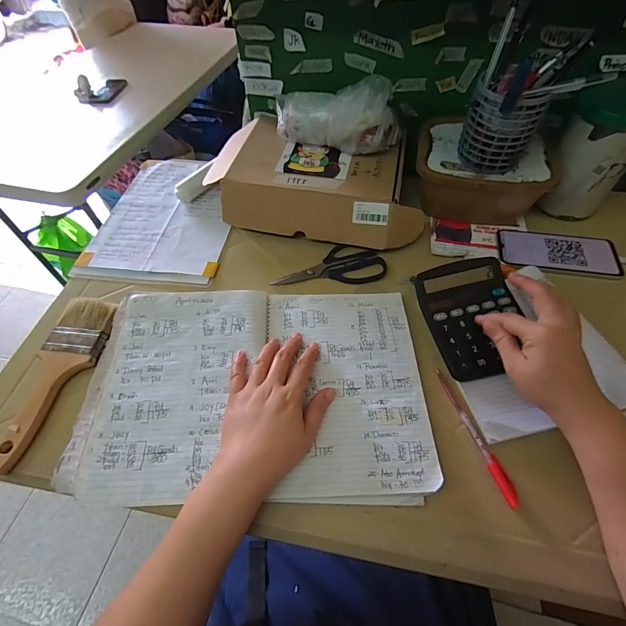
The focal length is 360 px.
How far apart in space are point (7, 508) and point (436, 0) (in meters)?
1.462

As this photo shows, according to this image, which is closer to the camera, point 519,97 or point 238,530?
point 238,530

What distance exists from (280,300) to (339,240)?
13.7cm

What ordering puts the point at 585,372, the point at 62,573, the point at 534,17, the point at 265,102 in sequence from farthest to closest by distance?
the point at 62,573
the point at 265,102
the point at 534,17
the point at 585,372

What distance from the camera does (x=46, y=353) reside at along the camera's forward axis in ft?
1.449

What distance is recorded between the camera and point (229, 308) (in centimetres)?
46.1

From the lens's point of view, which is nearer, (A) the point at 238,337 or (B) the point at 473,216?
(A) the point at 238,337

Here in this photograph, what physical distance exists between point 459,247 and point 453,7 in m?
0.317

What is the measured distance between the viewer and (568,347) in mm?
357

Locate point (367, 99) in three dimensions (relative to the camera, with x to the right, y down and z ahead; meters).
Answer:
(0.075, -0.294, 0.493)

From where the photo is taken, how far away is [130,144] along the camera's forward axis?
41.53 inches

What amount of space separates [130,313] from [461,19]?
592 millimetres

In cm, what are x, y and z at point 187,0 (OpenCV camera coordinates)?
(-71.1, -176.6, 202.6)

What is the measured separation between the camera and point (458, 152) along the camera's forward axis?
524 mm

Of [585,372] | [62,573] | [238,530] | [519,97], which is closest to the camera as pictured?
[238,530]

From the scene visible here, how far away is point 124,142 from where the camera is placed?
104.3 centimetres

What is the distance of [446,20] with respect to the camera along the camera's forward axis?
0.484 meters

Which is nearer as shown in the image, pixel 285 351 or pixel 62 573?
pixel 285 351

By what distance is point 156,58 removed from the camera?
125.2cm

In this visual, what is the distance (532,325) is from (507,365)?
48mm

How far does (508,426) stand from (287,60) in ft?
1.993

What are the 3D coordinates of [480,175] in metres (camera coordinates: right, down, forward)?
(0.237, -0.195, 0.506)

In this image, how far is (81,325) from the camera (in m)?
0.462
